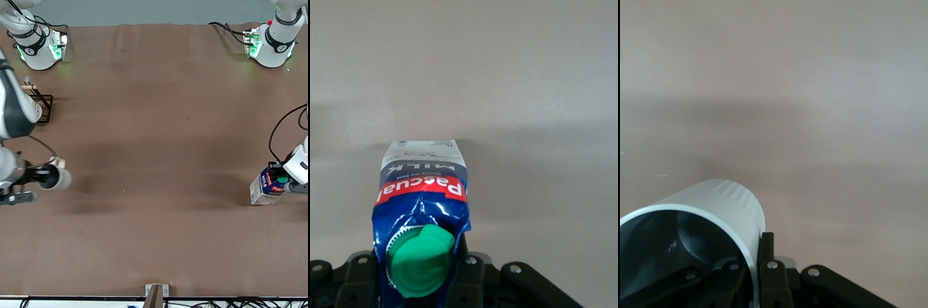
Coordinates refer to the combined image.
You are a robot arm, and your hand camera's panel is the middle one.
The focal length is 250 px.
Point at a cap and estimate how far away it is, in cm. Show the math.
Location: (419, 261)
Edges: (386, 255), (449, 266)
Size in the image = sqrt((449 - 386)^2 + (266 - 255)^2) = 64 px
Real size ≈ 3.0 cm
Depth = focal length * real size / size in the image = 250 * 3.0 / 64 = 11.7 cm
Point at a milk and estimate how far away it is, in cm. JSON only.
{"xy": [420, 192], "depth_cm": 12.2}
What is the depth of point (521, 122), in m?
0.355
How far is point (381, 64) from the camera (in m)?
0.334
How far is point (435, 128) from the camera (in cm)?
34.9
